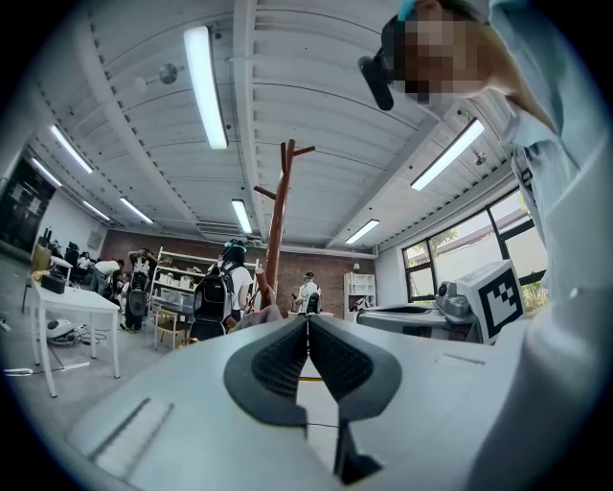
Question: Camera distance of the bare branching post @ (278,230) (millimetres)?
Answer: 366 mm

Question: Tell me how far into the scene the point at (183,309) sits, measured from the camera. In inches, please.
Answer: 89.9 in

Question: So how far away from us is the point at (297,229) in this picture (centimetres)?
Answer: 380.7 cm

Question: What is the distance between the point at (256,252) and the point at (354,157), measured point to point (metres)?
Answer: 3.577 m

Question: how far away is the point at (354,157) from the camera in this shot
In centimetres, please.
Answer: 173.9 cm

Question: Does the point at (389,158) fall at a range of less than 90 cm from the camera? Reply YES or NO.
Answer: NO

